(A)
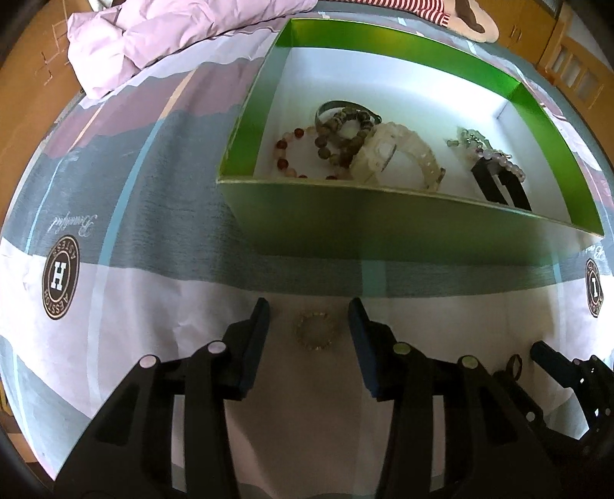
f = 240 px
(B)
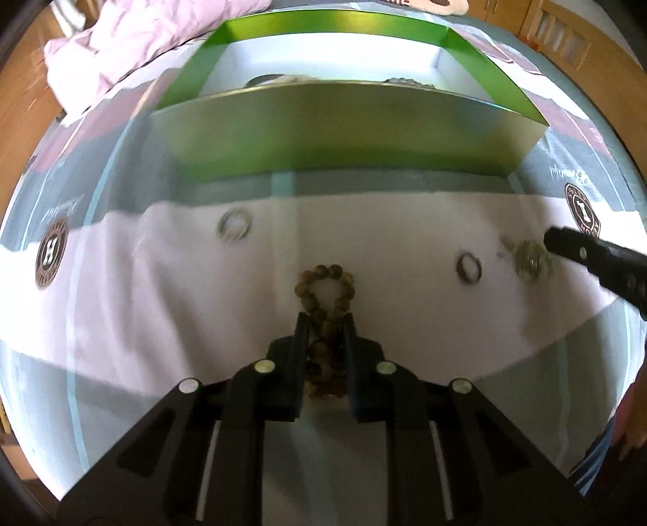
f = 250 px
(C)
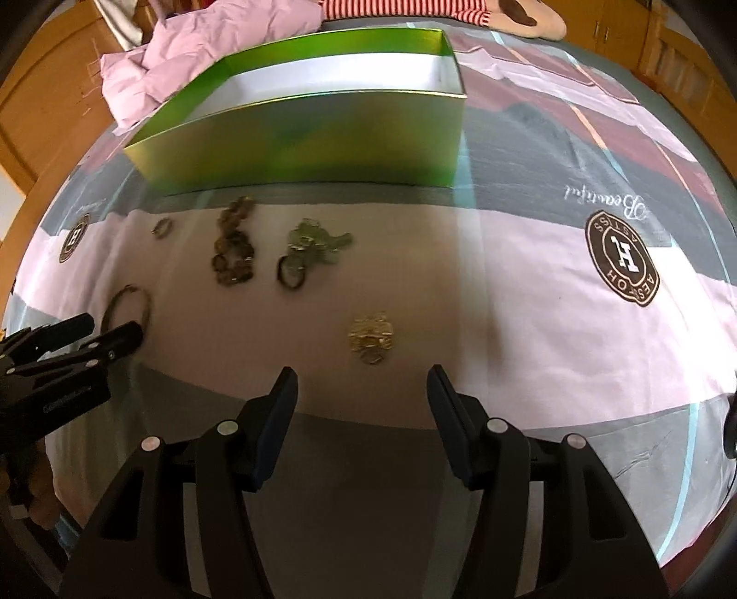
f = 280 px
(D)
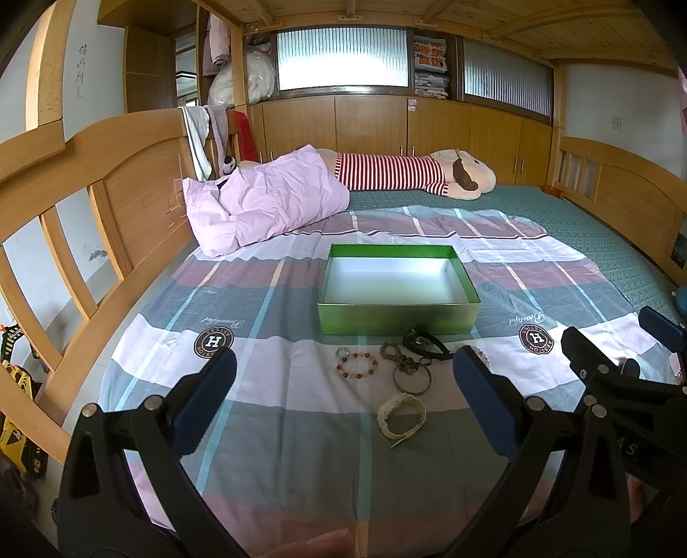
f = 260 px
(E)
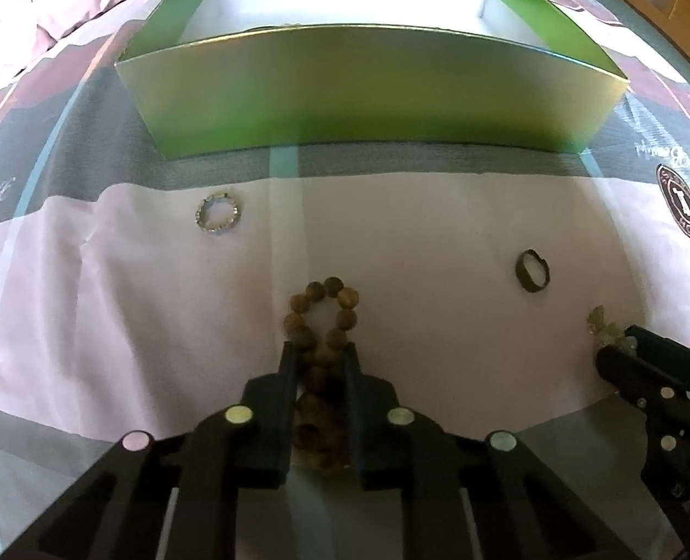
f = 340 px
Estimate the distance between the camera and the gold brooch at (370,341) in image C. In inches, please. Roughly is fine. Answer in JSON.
{"result_in": 5}

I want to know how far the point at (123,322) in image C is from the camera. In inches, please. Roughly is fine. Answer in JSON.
{"result_in": 6}

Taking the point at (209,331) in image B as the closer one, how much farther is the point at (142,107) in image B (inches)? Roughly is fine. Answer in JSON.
{"result_in": 3}

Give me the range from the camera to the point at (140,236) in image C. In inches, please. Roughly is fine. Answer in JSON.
{"result_in": 8}

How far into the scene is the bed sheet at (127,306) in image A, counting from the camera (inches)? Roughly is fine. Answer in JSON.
{"result_in": 5}

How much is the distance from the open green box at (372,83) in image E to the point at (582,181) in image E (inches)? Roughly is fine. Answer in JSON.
{"result_in": 6}

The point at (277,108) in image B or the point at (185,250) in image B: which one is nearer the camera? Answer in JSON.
{"result": "point at (277,108) in image B"}

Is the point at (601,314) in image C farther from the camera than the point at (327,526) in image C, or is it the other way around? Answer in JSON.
{"result": "point at (601,314) in image C"}

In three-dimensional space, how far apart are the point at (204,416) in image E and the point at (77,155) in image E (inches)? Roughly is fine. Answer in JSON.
{"result_in": 8}

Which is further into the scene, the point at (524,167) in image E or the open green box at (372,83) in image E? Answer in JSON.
{"result": "point at (524,167) in image E"}

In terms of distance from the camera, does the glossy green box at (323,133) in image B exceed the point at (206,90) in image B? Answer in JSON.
{"result": false}

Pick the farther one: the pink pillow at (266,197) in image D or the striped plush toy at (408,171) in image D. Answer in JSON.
{"result": "striped plush toy"}

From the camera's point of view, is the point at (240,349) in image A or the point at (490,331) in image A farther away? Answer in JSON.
{"result": "point at (490,331) in image A"}

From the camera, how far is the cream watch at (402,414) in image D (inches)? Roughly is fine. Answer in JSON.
{"result_in": 13}

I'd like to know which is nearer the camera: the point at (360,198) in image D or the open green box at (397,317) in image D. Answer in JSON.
{"result": "open green box at (397,317) in image D"}

